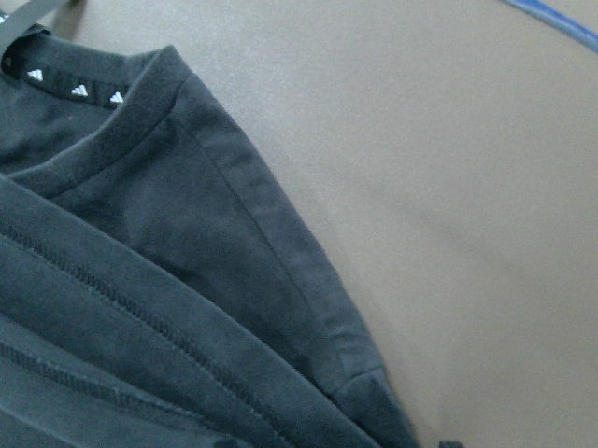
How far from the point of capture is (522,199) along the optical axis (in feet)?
0.52

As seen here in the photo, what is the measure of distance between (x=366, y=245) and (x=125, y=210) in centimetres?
9.7

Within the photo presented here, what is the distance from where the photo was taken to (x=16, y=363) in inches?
6.35

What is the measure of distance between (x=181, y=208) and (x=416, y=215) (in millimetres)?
91

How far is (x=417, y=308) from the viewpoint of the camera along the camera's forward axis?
15.6 centimetres

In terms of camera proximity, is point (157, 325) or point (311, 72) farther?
point (311, 72)

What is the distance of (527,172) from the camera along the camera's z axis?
0.523 ft

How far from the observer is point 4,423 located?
161mm

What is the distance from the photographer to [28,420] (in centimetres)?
15.7

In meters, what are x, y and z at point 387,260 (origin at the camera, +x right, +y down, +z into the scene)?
(0.032, 0.014, 0.161)

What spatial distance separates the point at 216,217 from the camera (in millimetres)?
168

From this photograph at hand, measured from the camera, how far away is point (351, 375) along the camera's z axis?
0.489 feet

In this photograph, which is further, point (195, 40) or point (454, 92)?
point (195, 40)

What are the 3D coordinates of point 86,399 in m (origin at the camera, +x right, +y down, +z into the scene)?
(-0.079, 0.066, 0.159)

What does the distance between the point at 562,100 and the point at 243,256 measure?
0.13 m

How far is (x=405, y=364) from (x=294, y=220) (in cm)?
6.5

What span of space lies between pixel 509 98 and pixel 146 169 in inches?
5.72

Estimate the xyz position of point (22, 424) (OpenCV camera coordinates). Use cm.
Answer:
(-10.3, 7.5, 15.9)

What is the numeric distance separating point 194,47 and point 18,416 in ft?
0.54

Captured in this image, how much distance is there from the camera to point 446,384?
15.1 centimetres

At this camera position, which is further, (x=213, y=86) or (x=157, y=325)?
(x=213, y=86)
